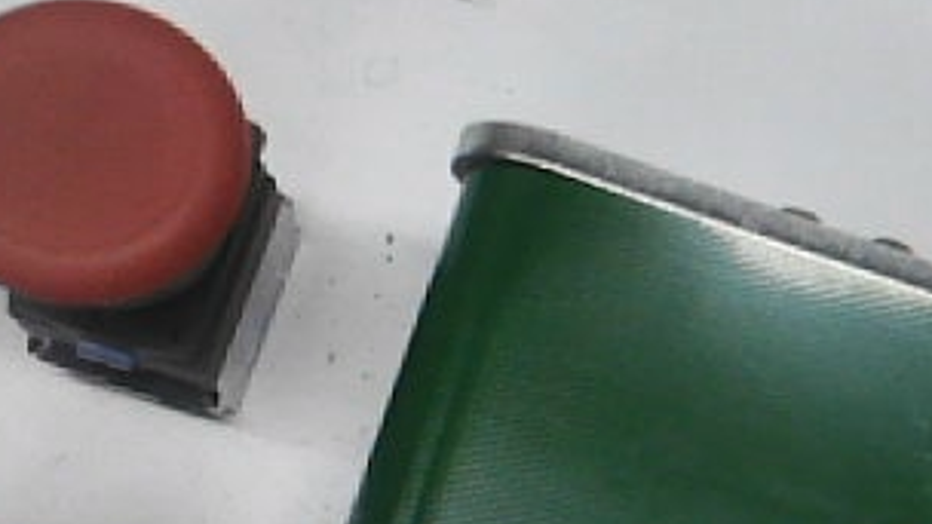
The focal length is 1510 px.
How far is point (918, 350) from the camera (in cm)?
19.9
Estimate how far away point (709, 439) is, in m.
0.193
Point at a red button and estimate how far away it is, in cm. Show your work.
Location: (84, 133)
Edges: (85, 1), (85, 304)
Size in the image = 304 - 1 = 303 px
Real size ~ 3.7 cm
Distance = focal length * real size / size in the image = 1510 * 3.7 / 303 = 18.4 cm
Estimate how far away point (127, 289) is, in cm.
18.3
